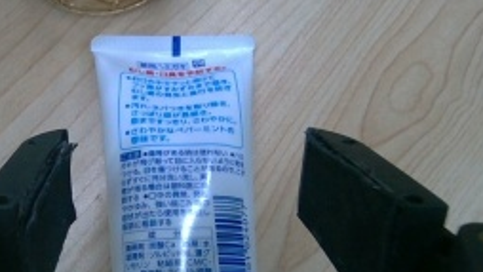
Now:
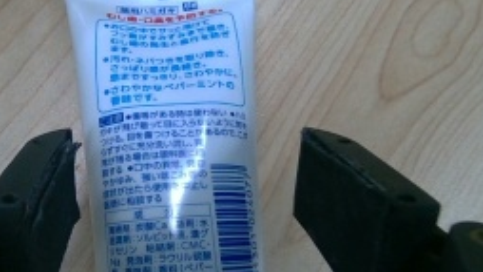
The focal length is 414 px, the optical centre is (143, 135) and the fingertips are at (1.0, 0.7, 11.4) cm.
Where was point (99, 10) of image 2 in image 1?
[123, 64]
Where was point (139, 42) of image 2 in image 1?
[155, 92]
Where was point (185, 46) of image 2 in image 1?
[194, 97]
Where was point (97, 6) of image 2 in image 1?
[121, 61]
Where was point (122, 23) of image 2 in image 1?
[142, 76]
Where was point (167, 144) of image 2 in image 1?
[177, 177]
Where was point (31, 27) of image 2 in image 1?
[63, 76]
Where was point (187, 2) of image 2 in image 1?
[196, 60]
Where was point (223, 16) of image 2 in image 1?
[226, 72]
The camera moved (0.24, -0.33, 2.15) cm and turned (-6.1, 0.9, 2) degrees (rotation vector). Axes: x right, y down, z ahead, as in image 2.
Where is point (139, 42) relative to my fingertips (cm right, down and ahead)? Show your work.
In image 1: (155, 92)
Lens distortion: small
Without the rotation = (155, 92) rotated by (6.1, -0.9, -2) degrees = (146, 47)
Parallax in x = 146 - 139 = 7 px, too small to triangulate
Depth by eye ≈ 12.2 cm
Right of the camera = (x - centre x) * depth / focal length = (139 - 143) * 12.2 / 414 = -0.1 cm
Down from the camera = (y - centre y) * depth / focal length = (42 - 135) * 12.2 / 414 = -2.7 cm
From the fingertips = (right, down, depth) - fingertips = (-0.1, -2.7, 12.2) - (1.0, 0.7, 11.4) = (-1.1, -3.4, 0.8) cm
Between the fingers? no
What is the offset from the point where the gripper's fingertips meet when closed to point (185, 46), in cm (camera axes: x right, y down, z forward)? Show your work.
In image 1: (194, 97)
Lens distortion: small
Without the rotation = (194, 97) rotated by (6.1, -0.9, -2) degrees = (186, 50)
Parallax in y = 50 - 46 = 4 px, too small to triangulate
Depth by eye ≈ 12.0 cm
Right of the camera = (x - centre x) * depth / focal length = (185 - 143) * 12.0 / 414 = 1.2 cm
Down from the camera = (y - centre y) * depth / focal length = (46 - 135) * 12.0 / 414 = -2.6 cm
From the fingertips = (right, down, depth) - fingertips = (1.2, -2.6, 12.0) - (1.0, 0.7, 11.4) = (0.2, -3.3, 0.6) cm
Between the fingers? no
